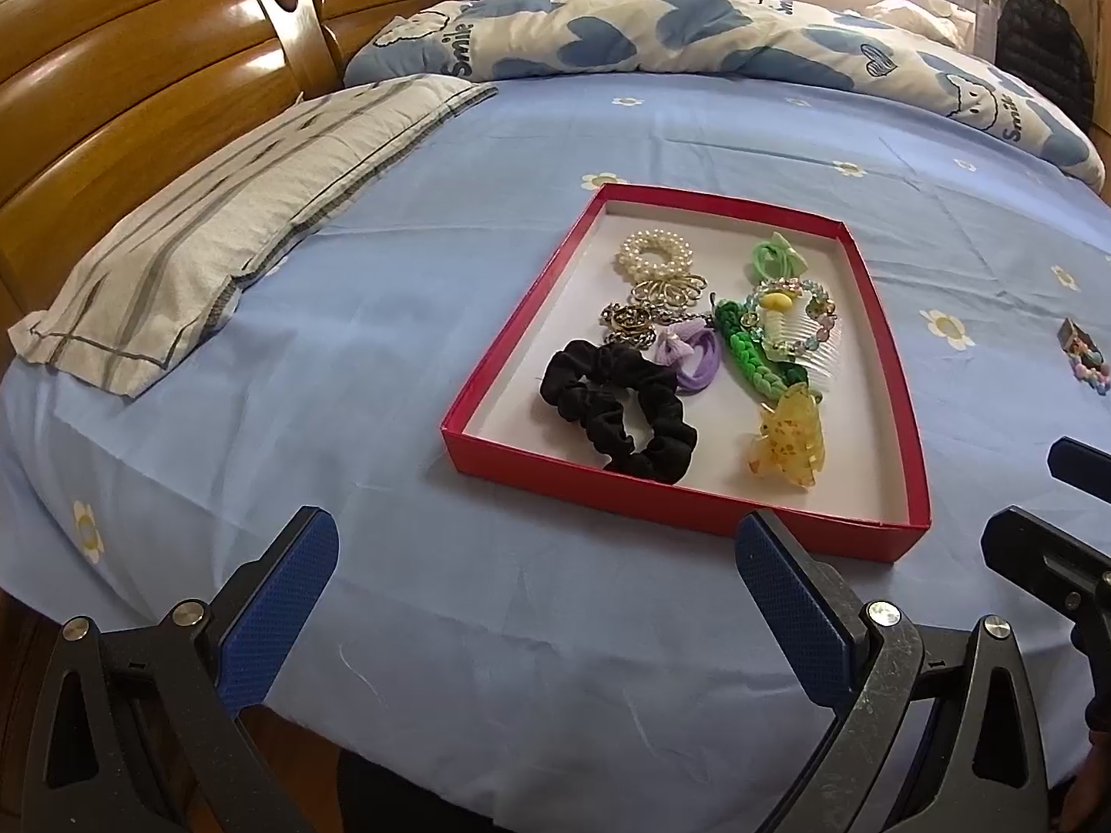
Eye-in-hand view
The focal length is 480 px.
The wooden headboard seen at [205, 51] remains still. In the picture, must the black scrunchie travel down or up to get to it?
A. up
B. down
A
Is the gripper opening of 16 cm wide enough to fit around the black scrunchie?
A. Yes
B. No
A
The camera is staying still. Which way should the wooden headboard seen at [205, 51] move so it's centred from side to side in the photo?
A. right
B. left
A
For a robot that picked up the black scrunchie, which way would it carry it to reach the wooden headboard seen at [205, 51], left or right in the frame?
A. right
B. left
B
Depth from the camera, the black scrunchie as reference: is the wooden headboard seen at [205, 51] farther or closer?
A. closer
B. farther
B
